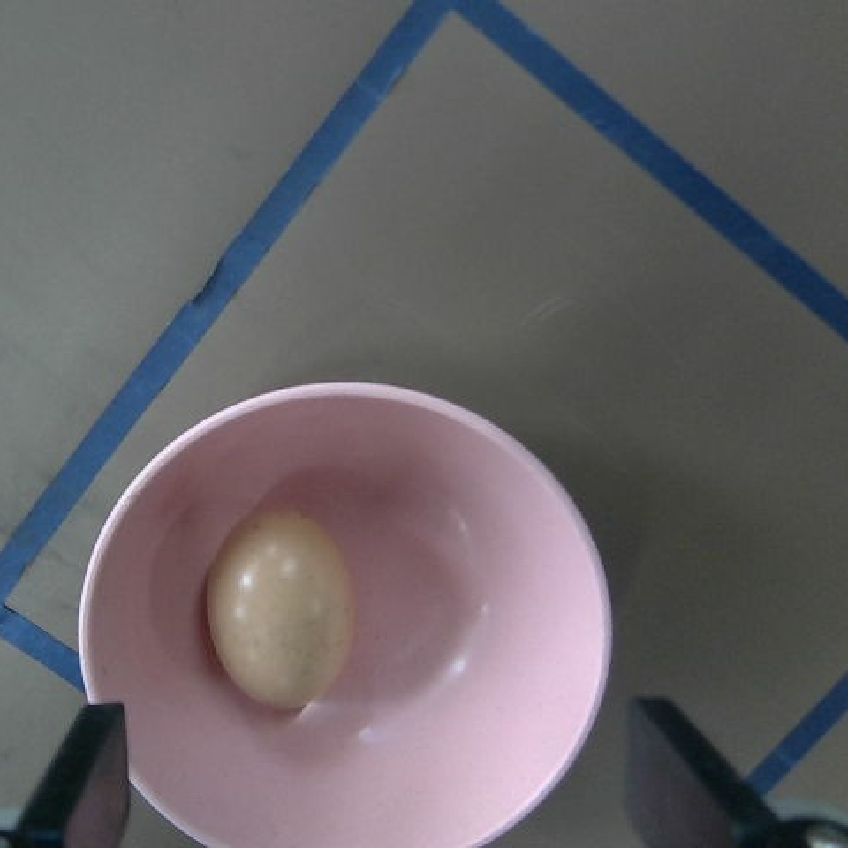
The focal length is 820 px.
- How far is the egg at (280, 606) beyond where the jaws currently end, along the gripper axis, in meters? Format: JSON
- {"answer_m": 0.077}
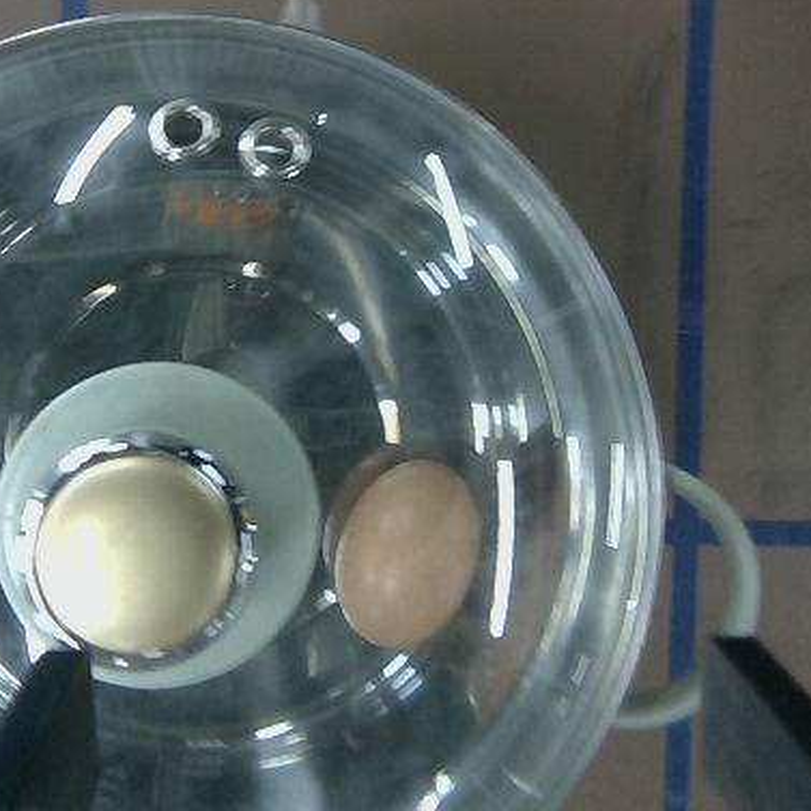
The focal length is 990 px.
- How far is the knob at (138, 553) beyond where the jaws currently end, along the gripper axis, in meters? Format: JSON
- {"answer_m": 0.023}
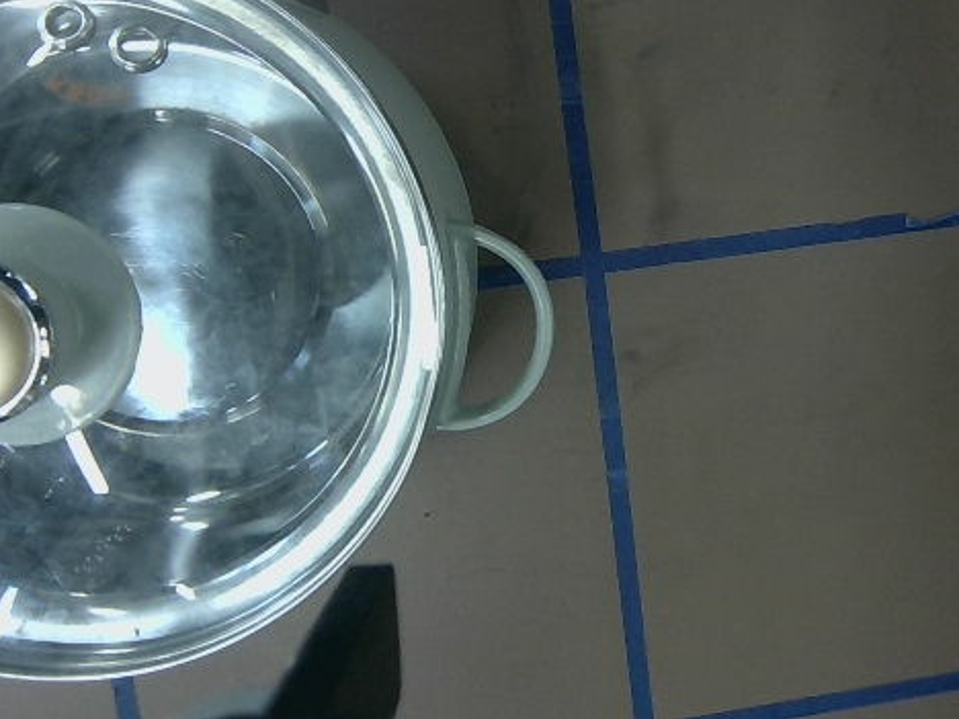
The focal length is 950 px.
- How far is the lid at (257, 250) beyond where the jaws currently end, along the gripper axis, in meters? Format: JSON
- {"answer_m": 0.197}
